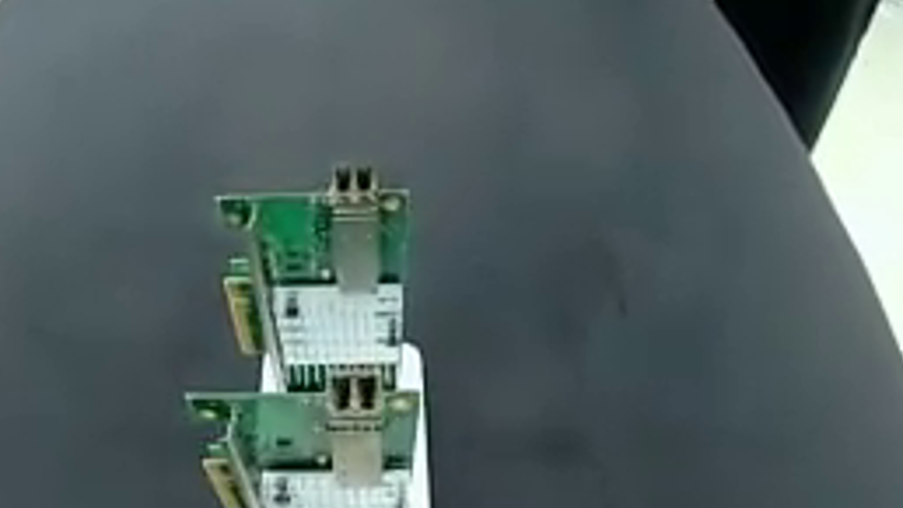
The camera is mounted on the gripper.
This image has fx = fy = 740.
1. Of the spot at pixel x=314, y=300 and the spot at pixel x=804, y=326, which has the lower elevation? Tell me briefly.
The spot at pixel x=804, y=326 is lower.
